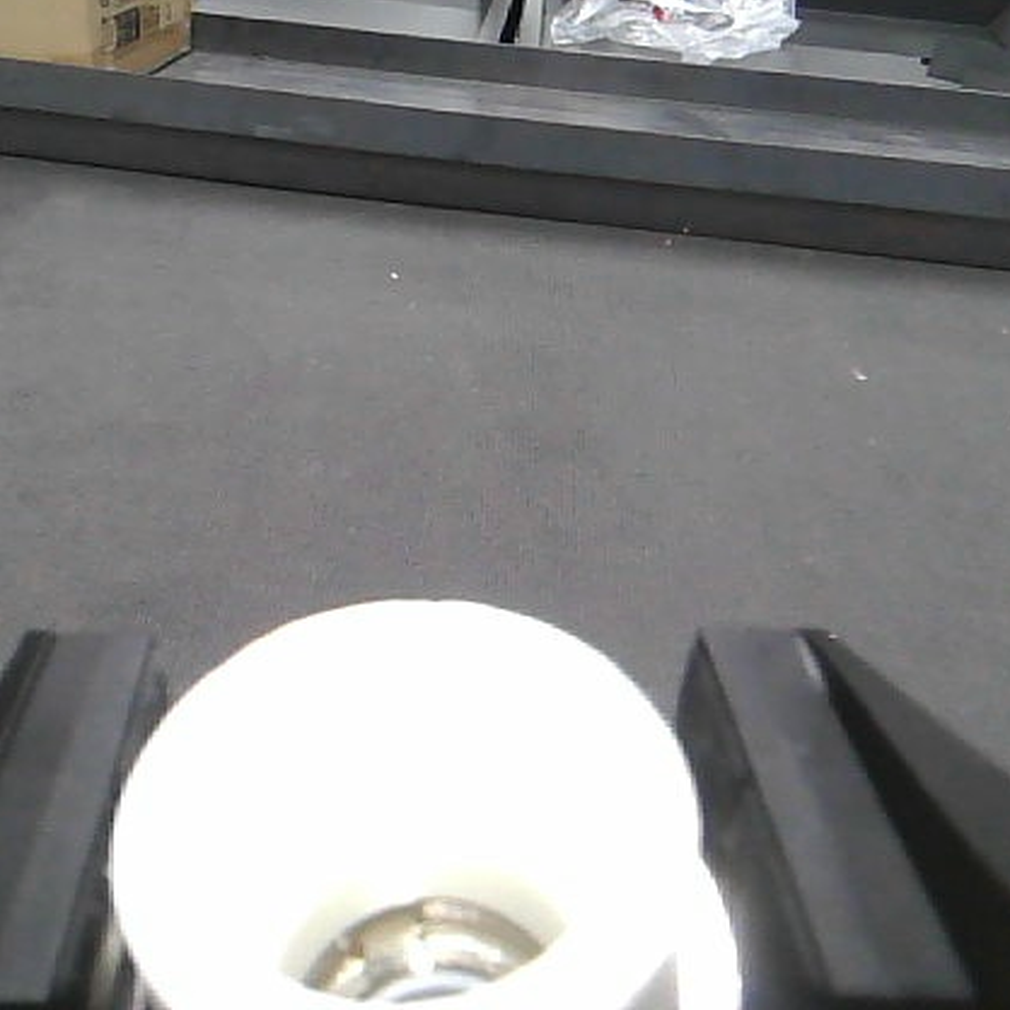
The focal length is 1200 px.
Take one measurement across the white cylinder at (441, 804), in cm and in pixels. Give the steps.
Actual span ≈ 4.7 cm
Edge pixels: (119, 804), (697, 804)
Span in the image = 697 - 119 = 578 px
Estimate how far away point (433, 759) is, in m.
0.123
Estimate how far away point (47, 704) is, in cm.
10.0
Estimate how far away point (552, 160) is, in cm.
89.7
